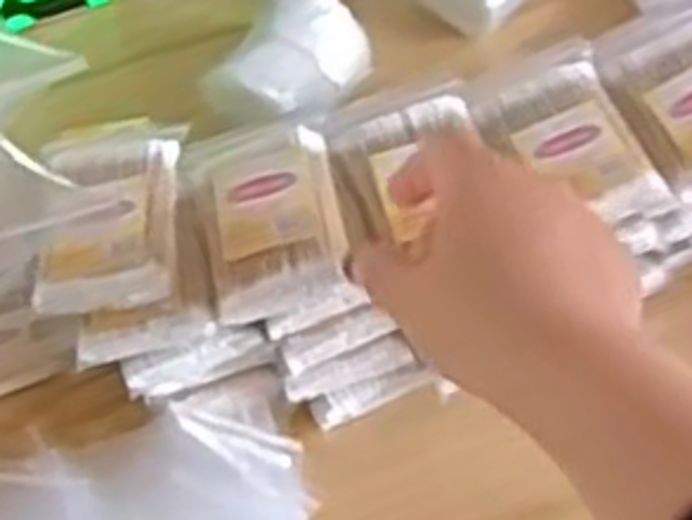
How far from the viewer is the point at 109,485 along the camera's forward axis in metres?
0.617

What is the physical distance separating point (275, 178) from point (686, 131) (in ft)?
0.560

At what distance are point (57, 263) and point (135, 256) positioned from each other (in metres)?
0.032

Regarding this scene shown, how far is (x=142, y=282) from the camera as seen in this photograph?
0.594 meters

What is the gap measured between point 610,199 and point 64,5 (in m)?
0.321

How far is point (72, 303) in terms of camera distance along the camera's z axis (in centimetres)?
60.0

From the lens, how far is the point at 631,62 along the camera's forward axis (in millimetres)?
660

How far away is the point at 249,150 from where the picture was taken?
62.2 centimetres

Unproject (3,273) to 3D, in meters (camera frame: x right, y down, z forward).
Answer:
(-0.140, 0.005, 0.613)

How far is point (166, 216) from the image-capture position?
0.612 meters

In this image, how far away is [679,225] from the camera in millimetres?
658

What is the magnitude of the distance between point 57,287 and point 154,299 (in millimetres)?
40

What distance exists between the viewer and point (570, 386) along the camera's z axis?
0.422 m

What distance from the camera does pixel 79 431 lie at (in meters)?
0.642

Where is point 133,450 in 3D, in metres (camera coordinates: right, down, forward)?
(-0.090, 0.080, 0.629)

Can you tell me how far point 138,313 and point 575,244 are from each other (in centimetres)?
19.6

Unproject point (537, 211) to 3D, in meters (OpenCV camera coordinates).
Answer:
(0.061, -0.015, 0.486)
